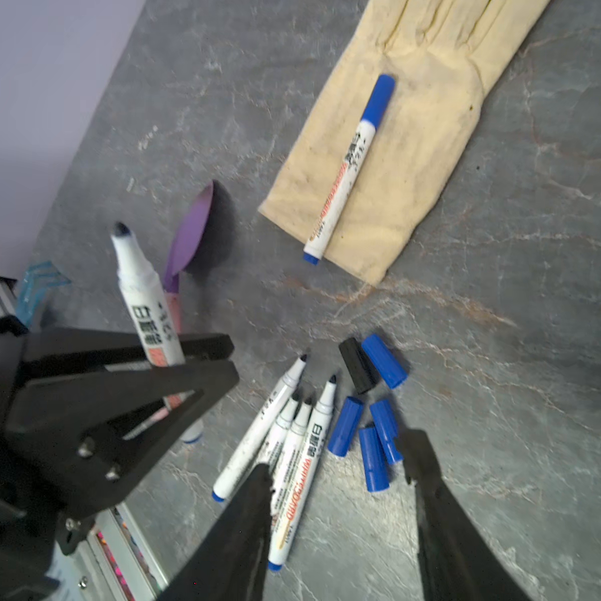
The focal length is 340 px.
If the purple trowel had been mistakenly moved to exactly where the blue pen cap at <381, 411> is, which way would it need to go back in the image, left or right? left
To widen the gap between the purple trowel and the blue pen cap at <381, 411>, which way in the picture should the purple trowel be slid, right or left? left
